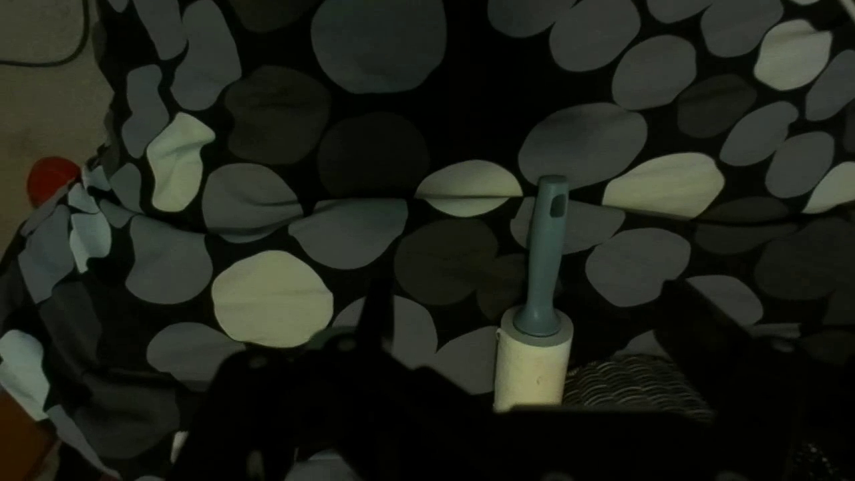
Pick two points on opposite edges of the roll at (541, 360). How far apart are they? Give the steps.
True size ≈ 5.9 cm
Opposite edges: (496, 359), (568, 362)
Size in pixels = √((568 − 496)² + (362 − 359)²) = 72 px
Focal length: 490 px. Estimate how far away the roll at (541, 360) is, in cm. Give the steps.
Depth = focal length × true size / size in pixels = 490 × 5.9 / 72 = 40.2 cm
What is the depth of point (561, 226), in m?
0.368
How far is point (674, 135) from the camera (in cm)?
35.1
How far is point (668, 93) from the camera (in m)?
0.336
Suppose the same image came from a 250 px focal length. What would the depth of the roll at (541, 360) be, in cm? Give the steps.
Depth = focal length × true size / size in pixels = 250 × 5.9 / 72 = 20.5 cm
